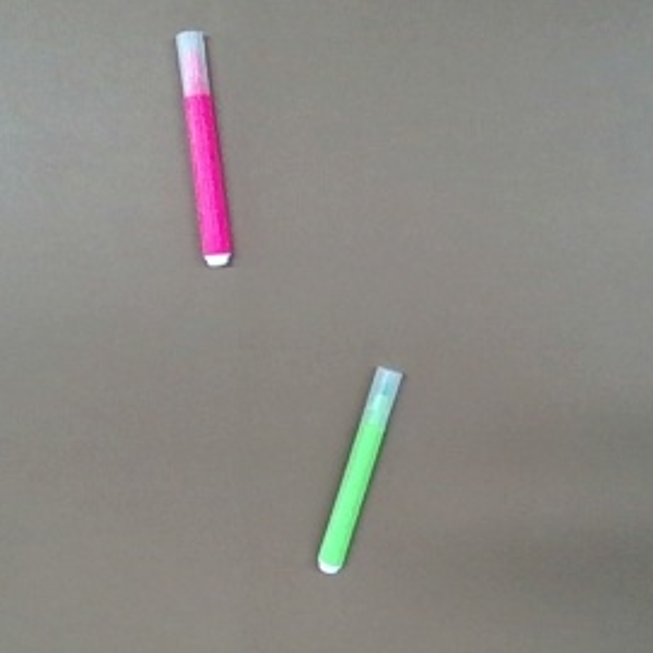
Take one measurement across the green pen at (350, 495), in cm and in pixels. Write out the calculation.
True size ≈ 13.3 cm
Opposite edges: (326, 573), (391, 368)
Apparent size = √((391 - 326)² + (573 - 368)²) = 215 px
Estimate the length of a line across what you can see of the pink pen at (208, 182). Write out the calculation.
True size ≈ 13.3 cm
Opposite edges: (188, 31), (219, 265)
Apparent size = √((219 - 188)² + (265 - 31)²) = 236 px
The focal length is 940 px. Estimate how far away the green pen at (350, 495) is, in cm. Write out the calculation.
Depth = focal length · true size / apparent size = 940 · 13.3 / 215 = 58.1 cm
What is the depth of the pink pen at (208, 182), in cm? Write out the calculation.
Depth = focal length · true size / apparent size = 940 · 13.3 / 236 = 53.0 cm
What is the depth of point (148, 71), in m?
0.54
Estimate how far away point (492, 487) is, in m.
0.57
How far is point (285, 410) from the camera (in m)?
0.57
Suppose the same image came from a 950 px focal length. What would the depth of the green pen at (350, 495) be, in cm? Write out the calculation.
Depth = focal length · true size / apparent size = 950 · 13.3 / 215 = 58.8 cm
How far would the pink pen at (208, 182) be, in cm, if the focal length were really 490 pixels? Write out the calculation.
Depth = focal length · true size / apparent size = 490 · 13.3 / 236 = 27.6 cm
